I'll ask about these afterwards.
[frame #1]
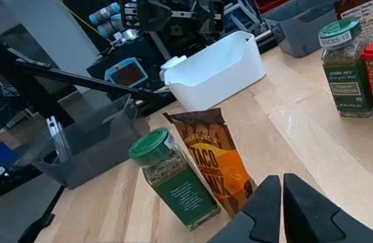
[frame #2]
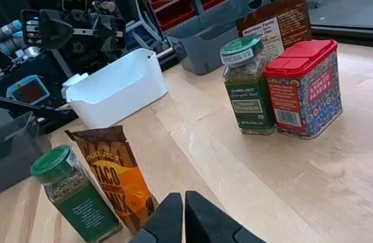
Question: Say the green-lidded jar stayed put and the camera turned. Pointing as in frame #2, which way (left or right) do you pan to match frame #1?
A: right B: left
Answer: B

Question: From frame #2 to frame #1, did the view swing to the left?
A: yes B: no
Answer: A

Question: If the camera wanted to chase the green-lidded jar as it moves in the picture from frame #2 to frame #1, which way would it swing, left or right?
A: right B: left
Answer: A

